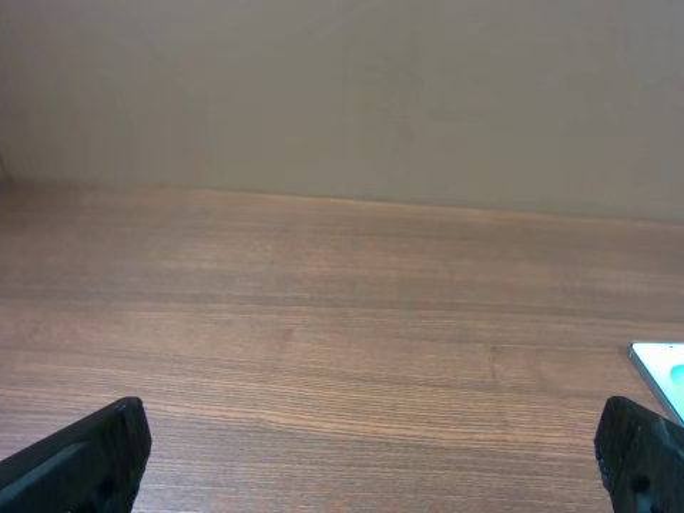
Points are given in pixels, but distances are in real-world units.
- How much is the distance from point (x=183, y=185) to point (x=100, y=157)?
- Roughly 11.5cm in a straight line.
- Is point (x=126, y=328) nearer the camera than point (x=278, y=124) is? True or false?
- true
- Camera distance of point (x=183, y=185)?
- Somewhere near 66.0cm.
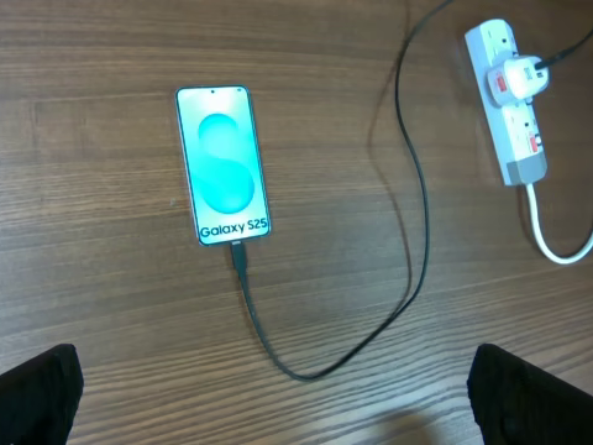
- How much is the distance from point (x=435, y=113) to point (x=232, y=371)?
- Roughly 37.3cm in a straight line.
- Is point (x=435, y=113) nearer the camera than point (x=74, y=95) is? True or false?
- false
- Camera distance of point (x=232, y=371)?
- Somewhere near 37.1cm.
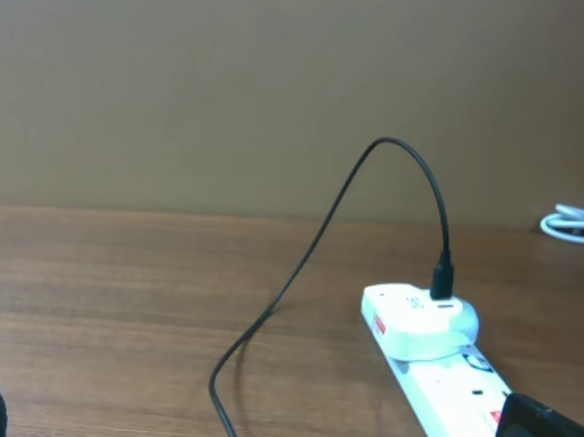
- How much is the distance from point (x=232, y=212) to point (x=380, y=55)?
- Roughly 25.5cm in a straight line.
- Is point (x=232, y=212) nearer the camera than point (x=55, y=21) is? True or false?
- false
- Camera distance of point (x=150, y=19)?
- Somewhere near 55.2cm.
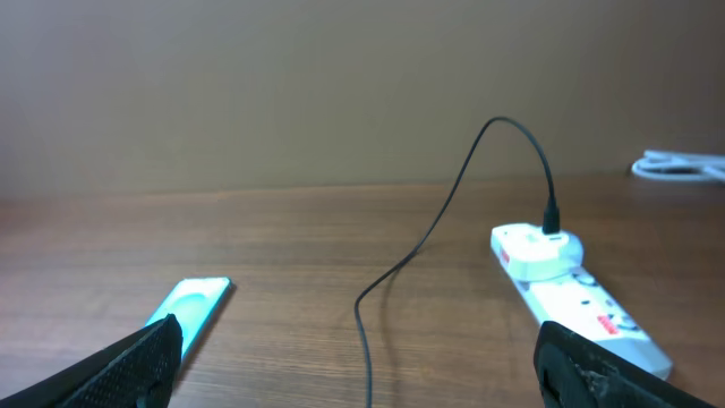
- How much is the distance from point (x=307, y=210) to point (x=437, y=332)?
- Roughly 31.6cm in a straight line.
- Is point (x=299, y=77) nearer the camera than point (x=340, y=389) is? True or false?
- false
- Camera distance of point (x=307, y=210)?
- Somewhere near 59.0cm.
